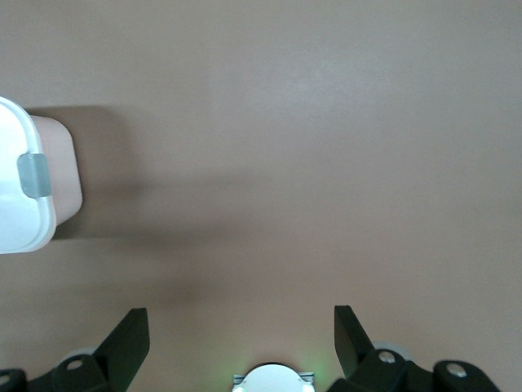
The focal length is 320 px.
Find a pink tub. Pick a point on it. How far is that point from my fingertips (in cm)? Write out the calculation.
Where the fingertips would meet: pixel (242, 312), depth ≈ 16.4 cm
Pink tub: pixel (67, 167), depth ≈ 56.2 cm
Ahead = object depth - fingertip depth = 56.2 - 16.4 = 39.8 cm
Right of the fingertips ≈ -34.0 cm
Down from the fingertips ≈ -11.4 cm
Total distance = √(ahead² + right² + down²) = √(39.8² + (-34.0)² + (-11.4)²) = 53.6 cm
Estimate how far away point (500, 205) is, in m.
0.631
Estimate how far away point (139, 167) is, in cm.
61.6
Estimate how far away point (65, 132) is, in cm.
57.3
